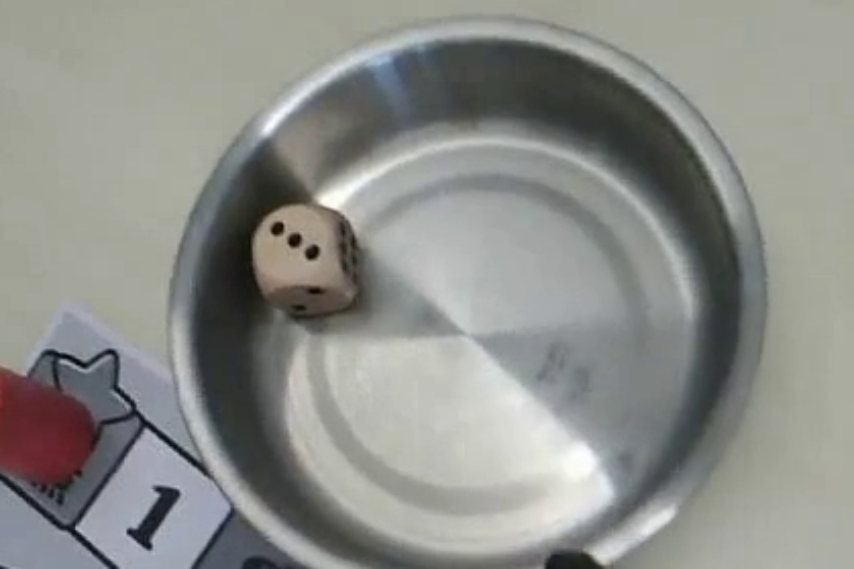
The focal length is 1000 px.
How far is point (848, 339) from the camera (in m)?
0.310
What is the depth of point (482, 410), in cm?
33.3
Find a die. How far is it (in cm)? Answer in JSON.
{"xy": [306, 247], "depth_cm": 32.9}
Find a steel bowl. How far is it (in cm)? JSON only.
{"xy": [532, 380], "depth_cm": 33.1}
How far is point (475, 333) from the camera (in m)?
0.340
